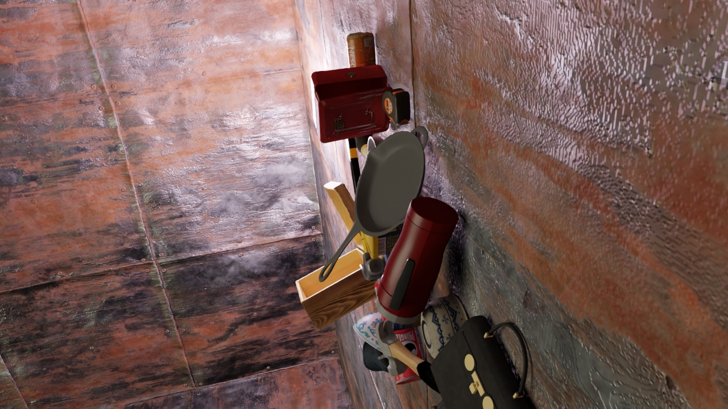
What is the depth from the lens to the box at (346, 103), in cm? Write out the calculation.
Edge pixels: (316, 98), (390, 88)
Actual size across the line of sight ≈ 15.4 cm
Apparent size = √((390 − 316)² + (98 − 88)²) = 75 px
Focal length ≈ 520 px
Distance = focal length × actual size ÷ apparent size = 520 × 15.4 ÷ 75 = 106.8 cm
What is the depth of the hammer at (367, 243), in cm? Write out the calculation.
Edge pixels: (353, 139), (379, 278)
Actual size across the line of sight ≈ 31.3 cm
Apparent size = √((379 − 353)² + (278 − 139)²) = 141 px
Distance = focal length × actual size ÷ apparent size = 520 × 31.3 ÷ 141 = 115.4 cm
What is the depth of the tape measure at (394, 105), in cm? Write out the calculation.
Edge pixels: (396, 88), (396, 126)
Actual size across the line of sight ≈ 6.9 cm
Apparent size = 126 − 88 = 38 px
Distance = focal length × actual size ÷ apparent size = 520 × 6.9 ÷ 38 = 94.4 cm
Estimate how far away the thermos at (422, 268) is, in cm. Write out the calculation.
Edge pixels: (440, 200), (389, 320)
Actual size across the line of sight ≈ 20.4 cm
Apparent size = √((440 − 389)² + (320 − 200)²) = 130 px
Distance = focal length × actual size ÷ apparent size = 520 × 20.4 ÷ 130 = 81.6 cm
